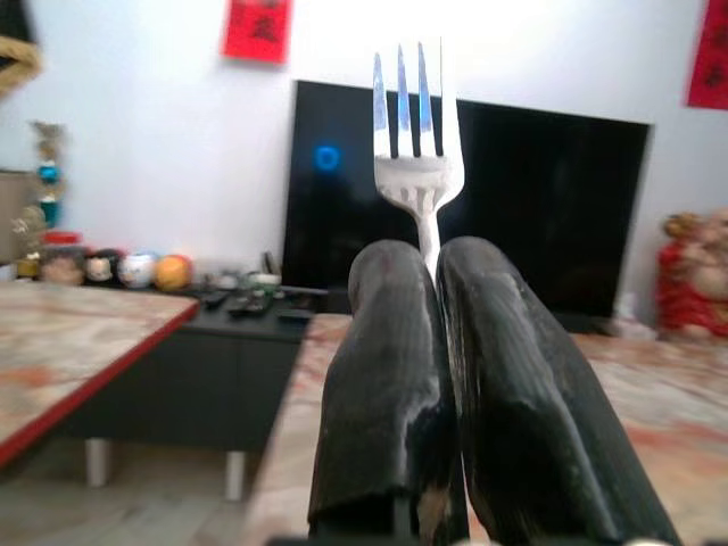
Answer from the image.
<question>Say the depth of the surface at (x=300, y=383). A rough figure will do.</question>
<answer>54 centimetres</answer>
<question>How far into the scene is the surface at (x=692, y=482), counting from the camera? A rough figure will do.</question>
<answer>43 centimetres</answer>
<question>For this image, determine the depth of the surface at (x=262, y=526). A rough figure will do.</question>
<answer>32 centimetres</answer>
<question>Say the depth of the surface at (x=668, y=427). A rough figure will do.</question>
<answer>54 centimetres</answer>
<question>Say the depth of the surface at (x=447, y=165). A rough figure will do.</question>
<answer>12 centimetres</answer>
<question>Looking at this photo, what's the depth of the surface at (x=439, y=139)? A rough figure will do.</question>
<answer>14 centimetres</answer>
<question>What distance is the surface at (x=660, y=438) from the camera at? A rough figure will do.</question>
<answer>51 centimetres</answer>
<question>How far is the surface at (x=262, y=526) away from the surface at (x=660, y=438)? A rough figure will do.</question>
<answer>45 centimetres</answer>
